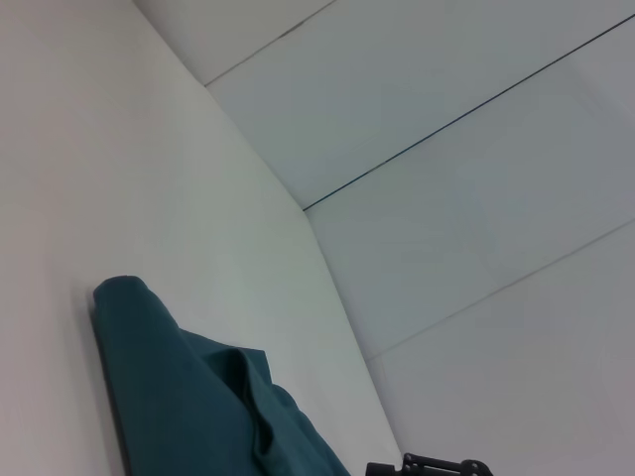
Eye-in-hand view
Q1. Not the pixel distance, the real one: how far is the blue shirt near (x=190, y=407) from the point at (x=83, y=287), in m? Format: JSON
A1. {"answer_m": 0.103}

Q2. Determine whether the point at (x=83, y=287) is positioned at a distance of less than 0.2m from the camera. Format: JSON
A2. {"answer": false}

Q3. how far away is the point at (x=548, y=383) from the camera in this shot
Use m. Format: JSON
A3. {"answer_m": 0.894}

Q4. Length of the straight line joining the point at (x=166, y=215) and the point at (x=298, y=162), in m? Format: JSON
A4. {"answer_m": 0.647}

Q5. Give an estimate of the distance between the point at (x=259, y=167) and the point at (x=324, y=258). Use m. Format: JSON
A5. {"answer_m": 0.240}

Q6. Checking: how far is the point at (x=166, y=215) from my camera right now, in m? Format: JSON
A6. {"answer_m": 0.554}

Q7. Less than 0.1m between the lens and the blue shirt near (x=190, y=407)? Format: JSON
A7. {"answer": false}

